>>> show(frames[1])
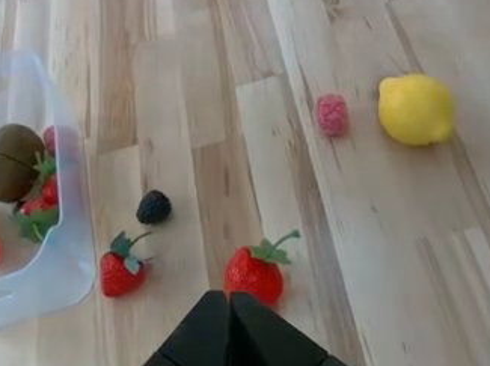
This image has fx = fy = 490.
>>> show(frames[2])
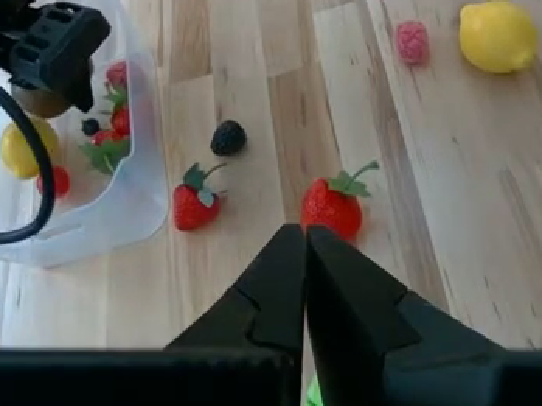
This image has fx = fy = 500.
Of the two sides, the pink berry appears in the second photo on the right.
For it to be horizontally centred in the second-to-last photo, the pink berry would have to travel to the left.
